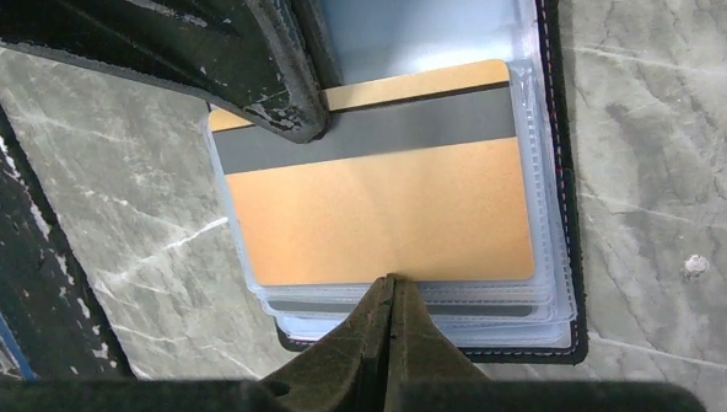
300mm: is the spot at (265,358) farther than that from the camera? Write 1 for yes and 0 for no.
0
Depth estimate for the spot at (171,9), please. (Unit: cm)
~10.8cm.
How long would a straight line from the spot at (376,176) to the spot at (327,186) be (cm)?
~1.5cm.
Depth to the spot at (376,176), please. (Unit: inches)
~5.5in.
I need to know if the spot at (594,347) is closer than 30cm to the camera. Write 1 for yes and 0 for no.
1
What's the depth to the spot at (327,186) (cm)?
~14.6cm.
